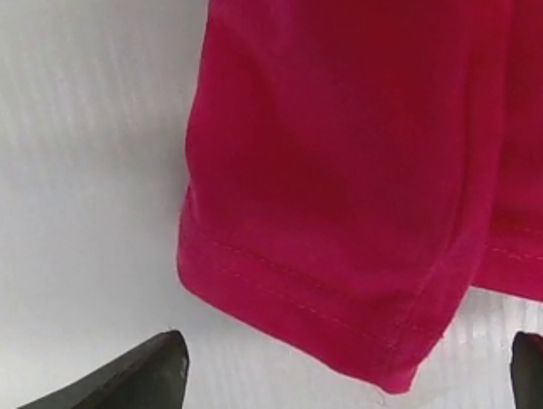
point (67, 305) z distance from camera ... 0.202 m
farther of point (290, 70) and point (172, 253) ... point (172, 253)
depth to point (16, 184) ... 0.196 m
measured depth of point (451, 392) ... 0.190 m
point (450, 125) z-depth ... 0.156 m
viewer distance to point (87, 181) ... 0.193 m
